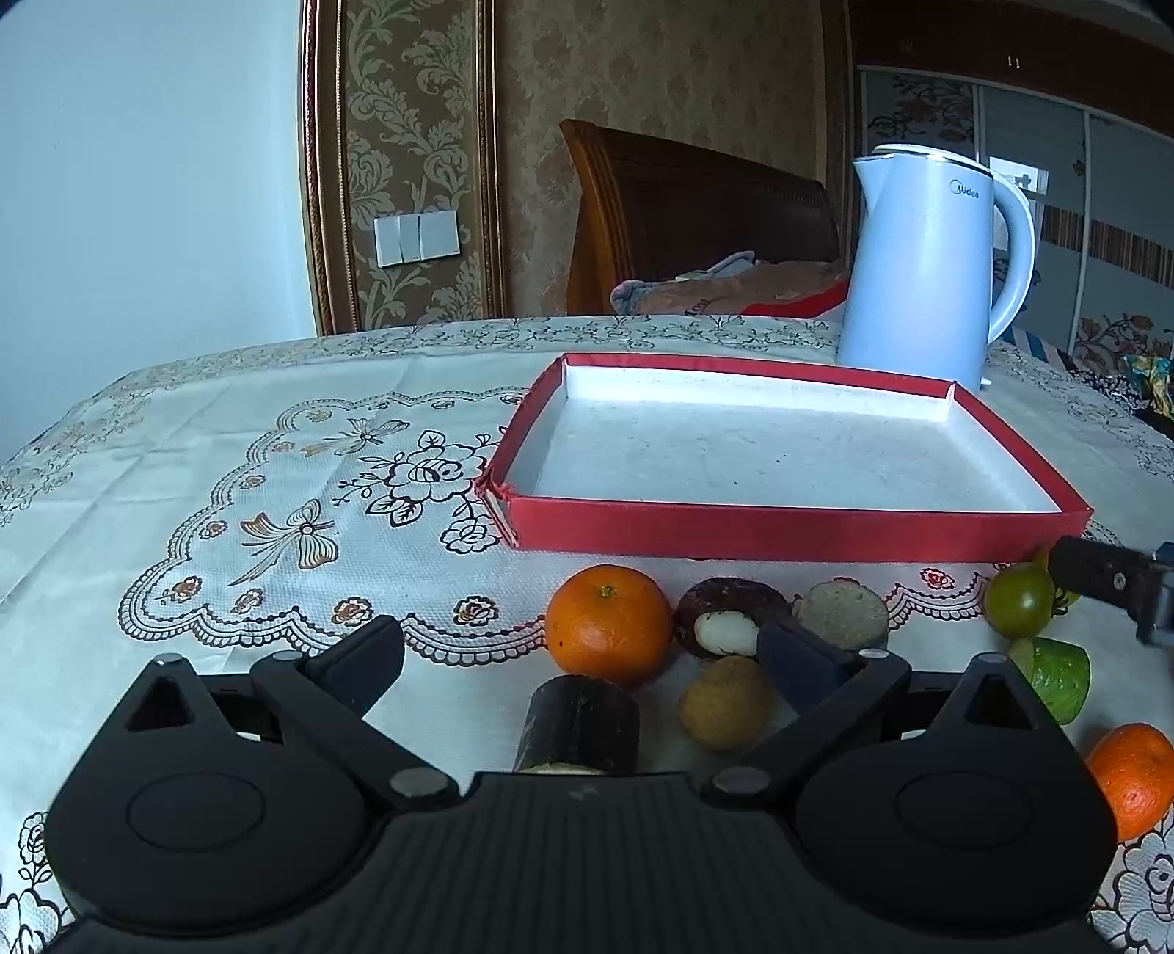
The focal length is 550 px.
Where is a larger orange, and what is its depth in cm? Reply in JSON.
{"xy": [609, 621], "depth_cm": 16.8}
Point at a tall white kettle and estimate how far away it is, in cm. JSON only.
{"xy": [919, 312], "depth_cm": 39.0}
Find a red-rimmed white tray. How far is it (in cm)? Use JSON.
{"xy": [637, 455], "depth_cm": 32.4}
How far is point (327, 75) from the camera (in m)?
0.633
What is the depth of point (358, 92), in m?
0.691
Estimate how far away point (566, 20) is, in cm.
96.4
